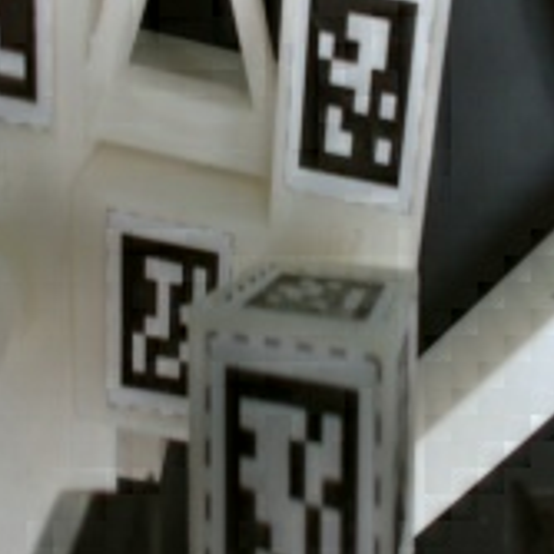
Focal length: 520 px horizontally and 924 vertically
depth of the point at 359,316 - 8 centimetres
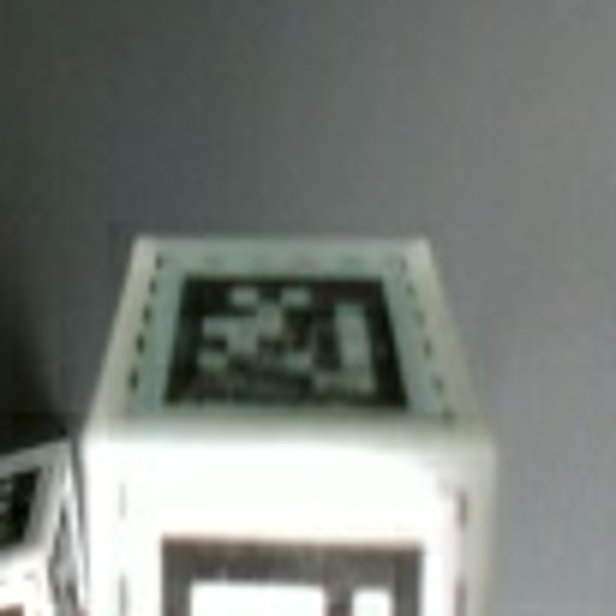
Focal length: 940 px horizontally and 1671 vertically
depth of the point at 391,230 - 19 centimetres
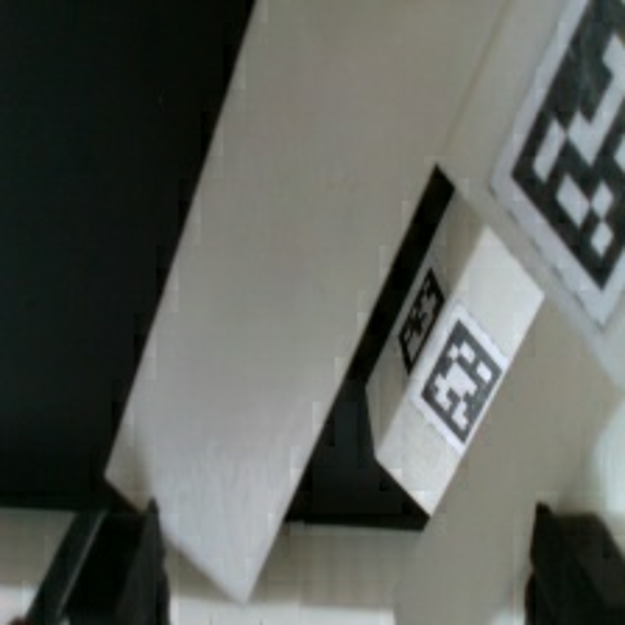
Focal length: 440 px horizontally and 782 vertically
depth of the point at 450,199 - 18 centimetres
